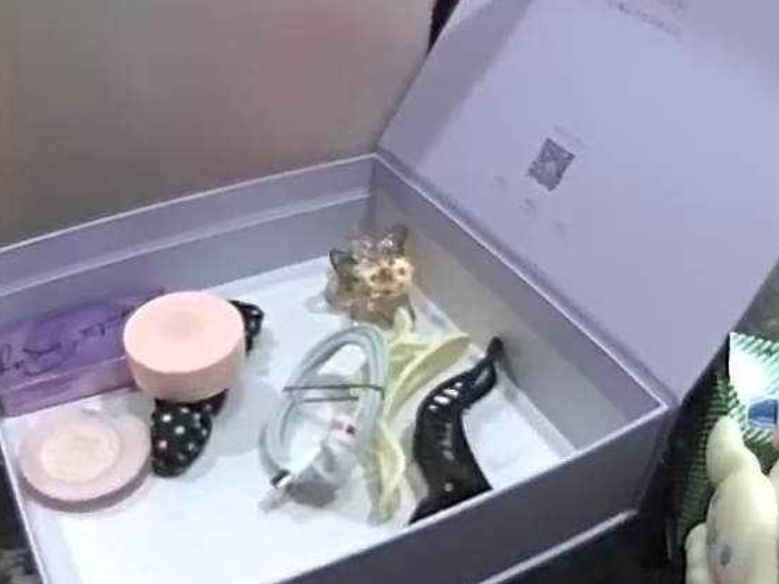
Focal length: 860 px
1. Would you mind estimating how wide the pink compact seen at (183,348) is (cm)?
My estimate is 4.9 cm.
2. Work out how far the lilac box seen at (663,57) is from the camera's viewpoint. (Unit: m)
The lilac box seen at (663,57) sits about 0.307 m away.
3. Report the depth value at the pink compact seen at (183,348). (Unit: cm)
It's about 34.5 cm away.
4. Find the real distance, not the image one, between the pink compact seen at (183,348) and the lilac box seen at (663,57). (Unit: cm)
Looks like 22.9 cm.
